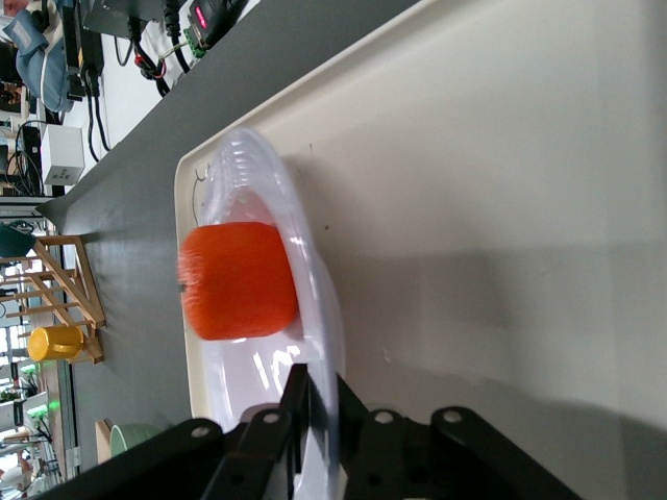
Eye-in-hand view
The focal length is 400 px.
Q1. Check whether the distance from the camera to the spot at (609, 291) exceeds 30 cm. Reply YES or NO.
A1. NO

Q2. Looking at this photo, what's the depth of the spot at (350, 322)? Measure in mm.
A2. 220 mm

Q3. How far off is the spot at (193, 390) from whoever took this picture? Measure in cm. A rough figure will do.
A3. 38 cm

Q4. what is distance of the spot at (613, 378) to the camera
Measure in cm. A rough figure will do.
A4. 13 cm

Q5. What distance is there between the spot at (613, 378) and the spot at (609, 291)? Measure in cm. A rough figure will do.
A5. 3 cm

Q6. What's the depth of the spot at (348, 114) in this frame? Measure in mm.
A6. 212 mm

